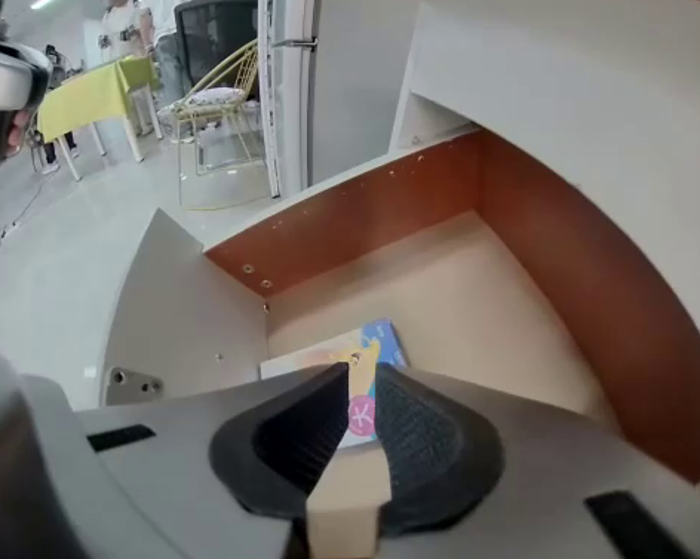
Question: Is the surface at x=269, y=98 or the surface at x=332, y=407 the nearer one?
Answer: surface at x=332, y=407

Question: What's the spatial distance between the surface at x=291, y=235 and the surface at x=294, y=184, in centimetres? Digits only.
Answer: 40.0

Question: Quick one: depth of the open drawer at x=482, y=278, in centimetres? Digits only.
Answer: 19.5

